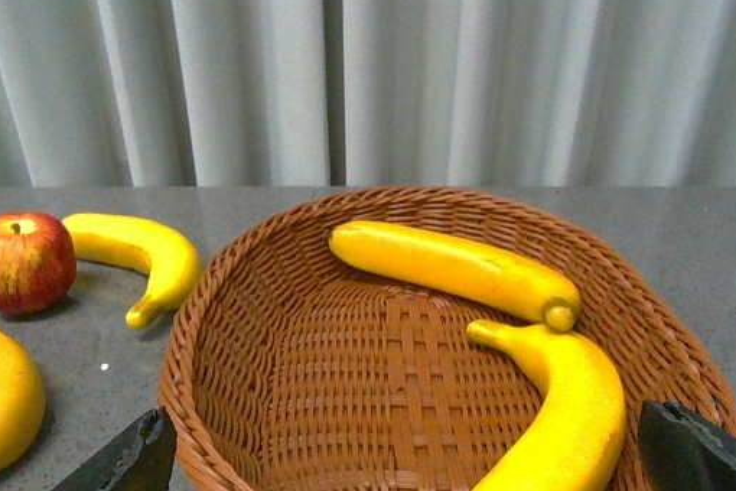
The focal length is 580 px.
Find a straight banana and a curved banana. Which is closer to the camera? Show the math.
Straight banana: at (456, 267), depth ≈ 38.4 cm
Curved banana: at (550, 449), depth ≈ 24.1 cm
Compare the depths: 24.1 < 38.4
Closer: curved banana
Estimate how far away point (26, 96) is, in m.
0.62
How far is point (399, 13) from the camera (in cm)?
58.5
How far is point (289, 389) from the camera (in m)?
0.33
